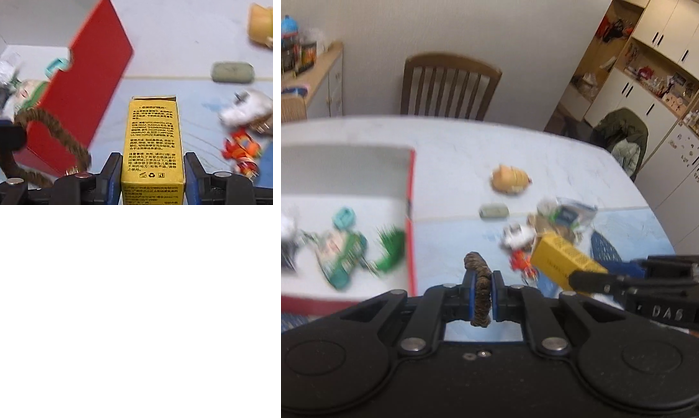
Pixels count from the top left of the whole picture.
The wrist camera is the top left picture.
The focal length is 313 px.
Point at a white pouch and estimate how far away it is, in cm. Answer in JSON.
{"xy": [248, 110], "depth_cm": 29.2}
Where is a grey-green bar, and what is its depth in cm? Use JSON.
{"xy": [233, 72], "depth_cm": 34.5}
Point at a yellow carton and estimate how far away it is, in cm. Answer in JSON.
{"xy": [153, 154], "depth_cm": 12.8}
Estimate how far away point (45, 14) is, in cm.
42.5
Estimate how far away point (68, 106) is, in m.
0.31
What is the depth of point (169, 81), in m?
0.38
